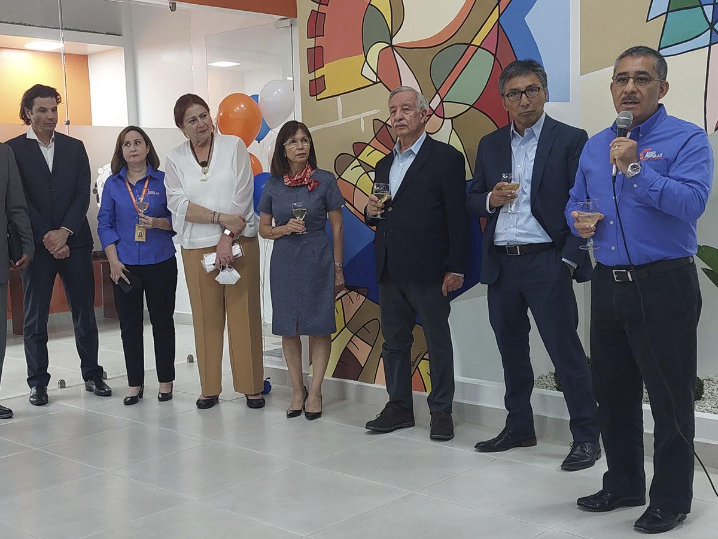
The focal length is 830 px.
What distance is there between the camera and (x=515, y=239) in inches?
153

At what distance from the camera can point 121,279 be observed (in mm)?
5168

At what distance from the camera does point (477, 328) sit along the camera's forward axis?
4.77 m

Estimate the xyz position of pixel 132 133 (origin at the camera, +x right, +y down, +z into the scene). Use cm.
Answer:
(-142, -85, 520)

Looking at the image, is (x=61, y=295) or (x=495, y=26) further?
(x=61, y=295)

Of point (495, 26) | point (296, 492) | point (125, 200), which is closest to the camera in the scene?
point (296, 492)

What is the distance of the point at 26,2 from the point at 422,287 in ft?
10.8

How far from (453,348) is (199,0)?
2874mm

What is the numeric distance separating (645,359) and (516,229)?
1069mm

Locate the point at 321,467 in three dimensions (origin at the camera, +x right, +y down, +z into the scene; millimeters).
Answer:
(-177, 934, 3916)

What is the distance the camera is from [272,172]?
4.82 m

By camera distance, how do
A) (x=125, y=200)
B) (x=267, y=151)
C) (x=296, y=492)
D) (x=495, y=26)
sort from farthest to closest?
(x=267, y=151) > (x=125, y=200) > (x=495, y=26) > (x=296, y=492)

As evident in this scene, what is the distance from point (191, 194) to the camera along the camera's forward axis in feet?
16.1

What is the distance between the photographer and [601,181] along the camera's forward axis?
3.06 metres

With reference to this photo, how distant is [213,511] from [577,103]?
2.60 m

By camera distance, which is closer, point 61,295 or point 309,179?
point 309,179

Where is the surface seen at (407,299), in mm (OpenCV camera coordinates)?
(263, 161, 4520)

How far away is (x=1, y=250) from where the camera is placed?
4859 millimetres

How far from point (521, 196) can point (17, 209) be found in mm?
3025

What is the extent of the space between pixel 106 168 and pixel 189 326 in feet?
5.20

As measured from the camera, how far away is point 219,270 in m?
4.98

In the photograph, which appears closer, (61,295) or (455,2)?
(455,2)

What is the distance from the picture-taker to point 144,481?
3.79 metres
